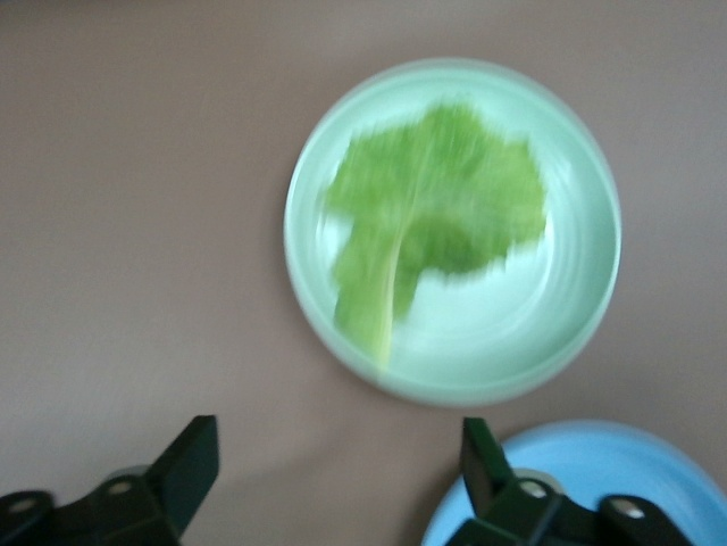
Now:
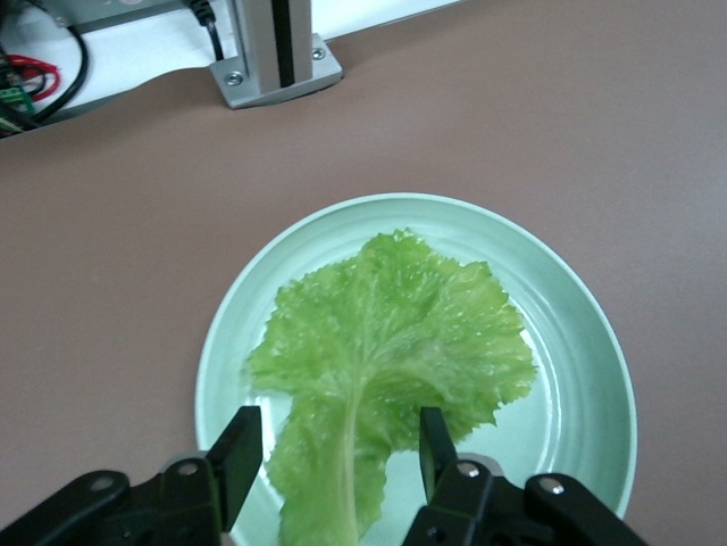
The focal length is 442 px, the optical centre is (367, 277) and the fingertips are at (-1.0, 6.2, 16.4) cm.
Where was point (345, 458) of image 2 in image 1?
[389, 274]
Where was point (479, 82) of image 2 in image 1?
out of view
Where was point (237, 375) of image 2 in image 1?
[314, 203]
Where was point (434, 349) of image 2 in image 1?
[469, 205]
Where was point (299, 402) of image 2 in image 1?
[358, 230]
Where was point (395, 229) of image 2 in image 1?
[456, 96]
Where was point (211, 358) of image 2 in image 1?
[296, 190]
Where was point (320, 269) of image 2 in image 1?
[387, 128]
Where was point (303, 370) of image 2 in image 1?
[364, 207]
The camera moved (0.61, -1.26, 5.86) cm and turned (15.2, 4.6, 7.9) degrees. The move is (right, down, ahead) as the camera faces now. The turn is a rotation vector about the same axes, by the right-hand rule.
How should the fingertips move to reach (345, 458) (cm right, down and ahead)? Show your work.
Same point in image 1: (389, 274)
Lens distortion: small
Without the rotation = (389, 274) rotated by (-15.2, -4.6, -7.9) degrees = (361, 393)
Parallax in y = 393 − 458 = -65 px
Pixels from centre = 393 − 277 = 116 px
Depth = (focal length × move down − pixels from centre × move ahead) ÷ parallax = (442 × (-1.26) − 116 × 5.86) ÷ (-65) = (-556.92 − 679.76) ÷ (-65) = -1236.68 ÷ (-65) = 19.0 cm
Right of the camera = (x − centre x) × depth ÷ focal length = (345 − 367) × 19.0 ÷ 442 = -0.9 cm
Down from the camera = (y − centre y) × depth ÷ focal length = (458 − 277) × 19.0 ÷ 442 = 7.8 cm
From the fingertips = (right, down, depth) − fingertips = (-0.9, 7.8, 19.0) − (-1.0, 6.2, 16.4) = (0.1, 1.6, 2.6) cm
Between the fingers? no
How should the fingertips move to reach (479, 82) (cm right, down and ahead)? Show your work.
Same point in image 1: out of view, so can't triangulate
Depth ≈ 30.9 cm
Right of the camera ≈ 8.0 cm
Down from the camera ≈ -13.8 cm
From the fingertips = (right, down, depth) − fingertips = (8.0, -13.8, 30.9) − (-1.0, 6.2, 16.4) = (9.0, -20.0, 14.5) cm
Between the fingers? no
